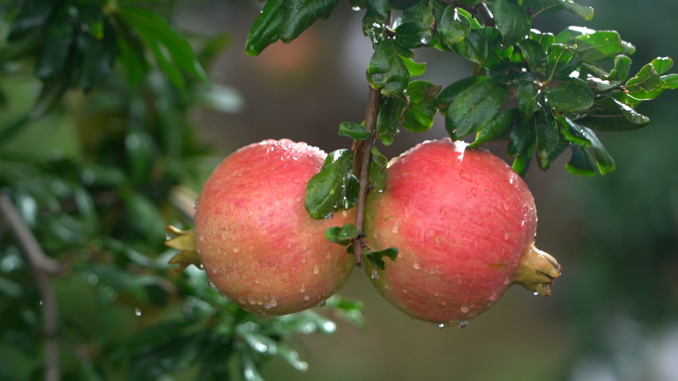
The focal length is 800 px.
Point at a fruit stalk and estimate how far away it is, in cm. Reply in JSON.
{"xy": [364, 167], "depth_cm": 34.2}
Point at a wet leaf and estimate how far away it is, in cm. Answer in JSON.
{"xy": [331, 185], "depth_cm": 33.2}
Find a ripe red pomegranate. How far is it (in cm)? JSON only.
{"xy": [454, 234], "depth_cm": 33.8}
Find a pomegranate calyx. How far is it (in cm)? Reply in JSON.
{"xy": [537, 271], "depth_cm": 36.2}
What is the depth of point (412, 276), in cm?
34.4
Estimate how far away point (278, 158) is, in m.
0.356
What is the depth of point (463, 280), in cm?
34.2
